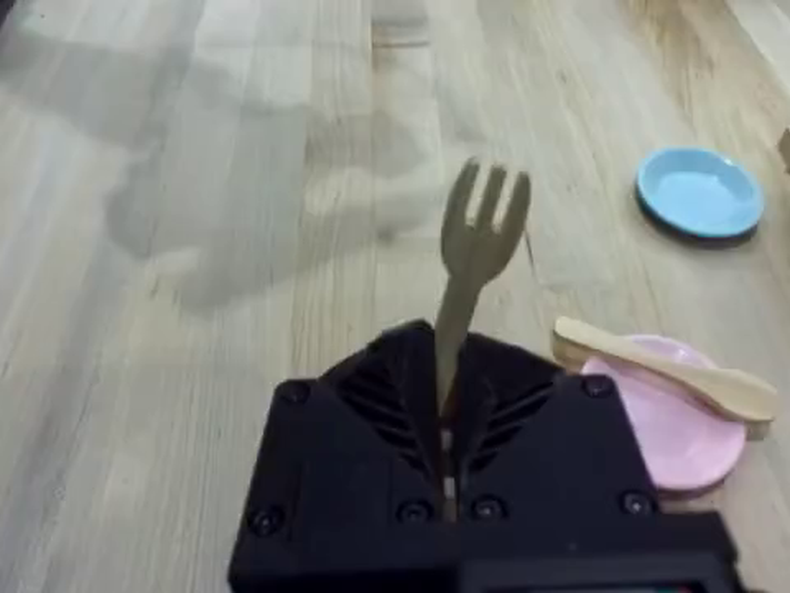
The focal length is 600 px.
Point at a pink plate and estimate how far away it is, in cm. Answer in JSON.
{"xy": [692, 443], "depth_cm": 28.0}
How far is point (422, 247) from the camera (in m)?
0.353
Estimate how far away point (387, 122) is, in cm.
42.0
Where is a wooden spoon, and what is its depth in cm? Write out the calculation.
Location: (739, 396)
Edge pixels: (553, 338), (776, 408)
Apparent size = sqrt((776 - 553)^2 + (408 - 338)^2) = 234 px
Real size: about 10.7 cm
Distance = focal length * real size / apparent size = 600 * 10.7 / 234 = 27.4 cm
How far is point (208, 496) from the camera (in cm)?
26.4
